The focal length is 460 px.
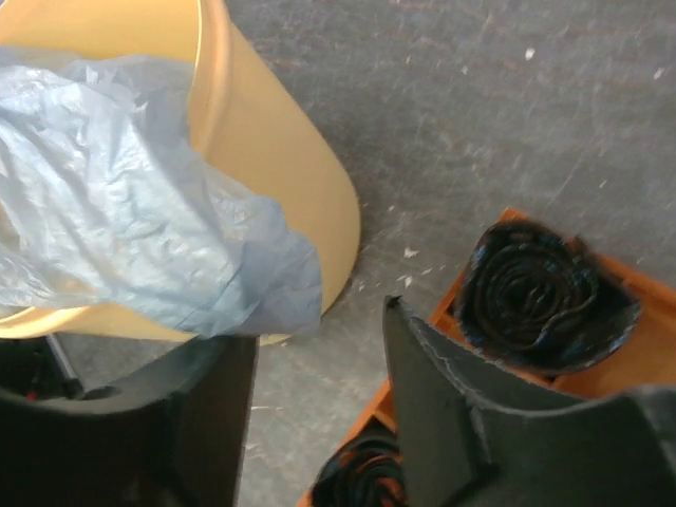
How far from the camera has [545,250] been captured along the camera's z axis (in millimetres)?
306

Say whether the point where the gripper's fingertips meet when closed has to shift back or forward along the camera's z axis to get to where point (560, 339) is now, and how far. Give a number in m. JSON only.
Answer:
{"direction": "forward", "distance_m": 0.133}

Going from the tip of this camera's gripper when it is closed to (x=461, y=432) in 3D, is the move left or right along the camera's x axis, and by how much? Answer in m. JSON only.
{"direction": "right", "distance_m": 0.024}

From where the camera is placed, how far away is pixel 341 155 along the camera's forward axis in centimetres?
45.0

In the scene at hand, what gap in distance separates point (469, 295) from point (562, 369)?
0.070m

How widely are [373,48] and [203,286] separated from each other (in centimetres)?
43.1

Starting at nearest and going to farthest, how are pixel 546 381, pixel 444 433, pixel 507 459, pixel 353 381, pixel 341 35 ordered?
pixel 507 459
pixel 444 433
pixel 546 381
pixel 353 381
pixel 341 35

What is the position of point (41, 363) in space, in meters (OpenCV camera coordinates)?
(-0.352, 0.131, 0.527)

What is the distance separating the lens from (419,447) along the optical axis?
0.096 m

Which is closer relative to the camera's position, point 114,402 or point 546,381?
point 114,402

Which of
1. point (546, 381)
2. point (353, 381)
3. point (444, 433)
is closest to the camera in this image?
point (444, 433)

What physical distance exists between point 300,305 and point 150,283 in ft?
0.123

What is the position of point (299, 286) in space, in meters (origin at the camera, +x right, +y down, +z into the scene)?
(-0.010, 0.009, 0.117)

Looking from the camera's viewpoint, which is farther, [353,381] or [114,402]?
[353,381]

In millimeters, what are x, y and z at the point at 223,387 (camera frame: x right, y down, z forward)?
(-24, 28, 95)

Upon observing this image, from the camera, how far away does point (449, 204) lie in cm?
39.2

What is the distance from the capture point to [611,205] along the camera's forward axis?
0.341 m

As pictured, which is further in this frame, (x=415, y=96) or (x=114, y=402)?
(x=415, y=96)

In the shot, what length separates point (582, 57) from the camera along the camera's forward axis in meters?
0.380

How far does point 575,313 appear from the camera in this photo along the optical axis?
0.281m

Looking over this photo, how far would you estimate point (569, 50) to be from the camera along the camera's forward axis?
1.265 ft

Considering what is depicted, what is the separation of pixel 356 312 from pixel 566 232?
17.8 cm

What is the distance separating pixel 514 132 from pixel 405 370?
0.332 meters

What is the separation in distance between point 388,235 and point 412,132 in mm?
100

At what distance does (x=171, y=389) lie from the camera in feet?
0.243

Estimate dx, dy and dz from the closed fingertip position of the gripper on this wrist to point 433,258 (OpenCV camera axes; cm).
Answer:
(8.6, -1.3, 23.6)

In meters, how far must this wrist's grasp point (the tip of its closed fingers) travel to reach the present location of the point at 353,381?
0.252
